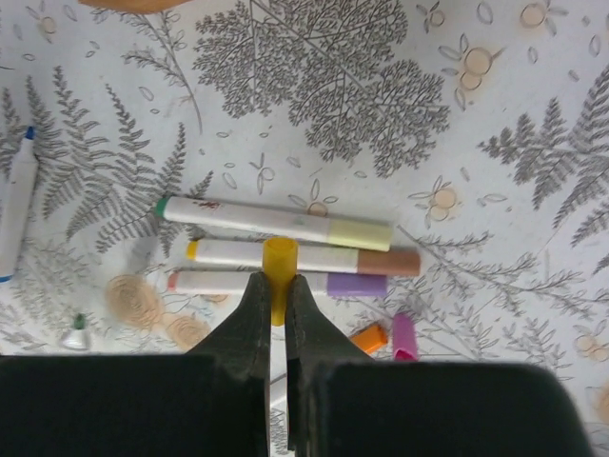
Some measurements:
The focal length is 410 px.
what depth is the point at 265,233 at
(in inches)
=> The depth is 8.7 inches.
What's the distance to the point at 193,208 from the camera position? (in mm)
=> 216 millimetres.
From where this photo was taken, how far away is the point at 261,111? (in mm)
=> I'd estimate 197 millimetres.
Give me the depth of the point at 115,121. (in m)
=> That's 0.211 metres.
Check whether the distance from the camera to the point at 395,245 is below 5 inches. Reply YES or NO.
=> NO.
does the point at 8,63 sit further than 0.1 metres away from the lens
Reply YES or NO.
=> YES.
